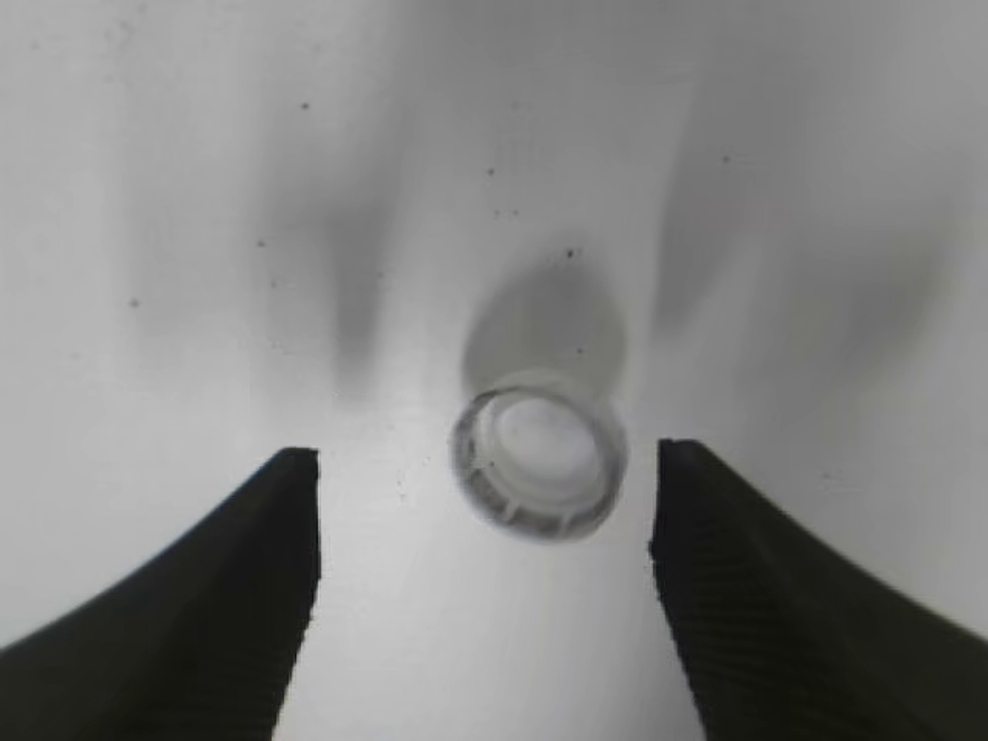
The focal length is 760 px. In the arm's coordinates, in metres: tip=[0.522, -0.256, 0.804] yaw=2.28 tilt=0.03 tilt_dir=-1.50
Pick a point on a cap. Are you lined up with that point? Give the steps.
Cap: at (539, 457)
Spot straight below the gripper: (490, 431)
Gap right in the picture: about 0.009 m
Gap up in the picture: about -0.006 m
Picture right, in the arm's axes = (cos(yaw), sin(yaw)) = (cos(2.28), sin(2.28)) = (-0.651, 0.759)
Picture up, in the arm's axes = (-sin(yaw), cos(yaw)) = (-0.759, -0.651)
Move = gap right * picture right + gap up * picture up = 0.009 * (-0.651, 0.759) + (-0.006) * (-0.759, -0.651) = (-0.001, 0.011) m
New position = tip + move = (0.522, -0.256) + (-0.001, 0.011) = (0.521, -0.245) m
Length of the move = sqrt((-0.001)^2 + 0.011^2) = 0.011 m
Lined up (within 0.02 m)? 0.011 < 0.02, so yes
